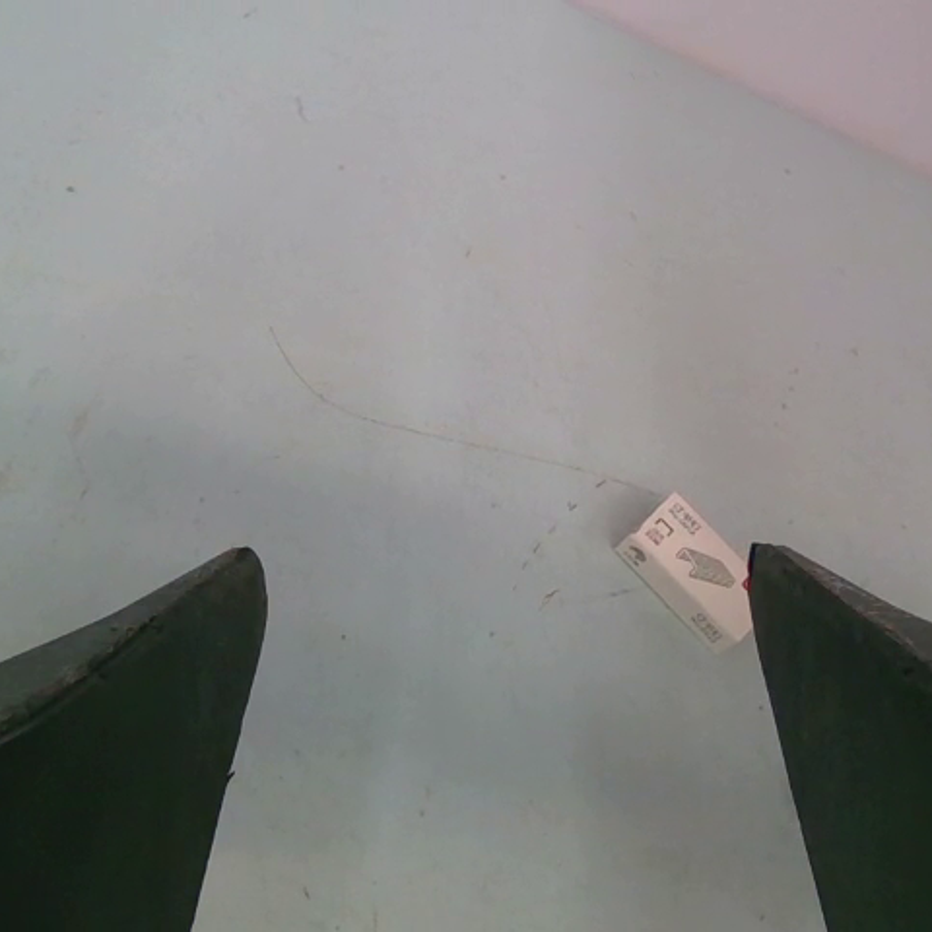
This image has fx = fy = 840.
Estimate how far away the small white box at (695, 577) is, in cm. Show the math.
Real size ~ 3.1 cm
Edge pixels: (669, 604), (726, 546)
Apparent size = sqrt((726 - 669)**2 + (604 - 546)**2) = 81 px
Depth = focal length * real size / apparent size = 840 * 3.1 / 81 = 32.1 cm
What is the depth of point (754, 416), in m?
0.40
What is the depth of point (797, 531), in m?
0.36
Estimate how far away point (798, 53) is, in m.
0.58
